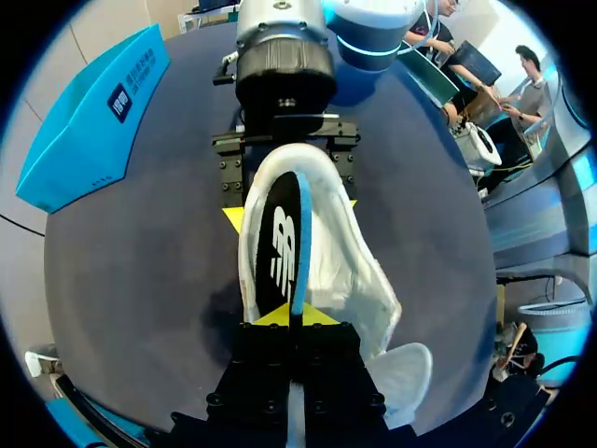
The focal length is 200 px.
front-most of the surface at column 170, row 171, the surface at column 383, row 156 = The surface at column 170, row 171
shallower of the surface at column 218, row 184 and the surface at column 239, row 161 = The surface at column 239, row 161
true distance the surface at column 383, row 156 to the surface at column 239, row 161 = 21.0 centimetres
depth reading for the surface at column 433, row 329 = 20.5 centimetres
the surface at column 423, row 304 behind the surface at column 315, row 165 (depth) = 10.0 centimetres
